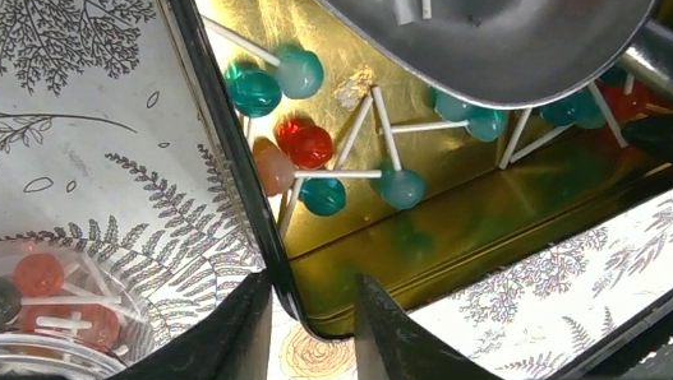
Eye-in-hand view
From the lens, the point at 586,327 is about 29.1 centimetres away.
The point at 169,240 lies at a distance from the point at 609,21 of about 15.0 centimetres.
Measured from the camera, the point at 609,21 is 15.1 centimetres away.
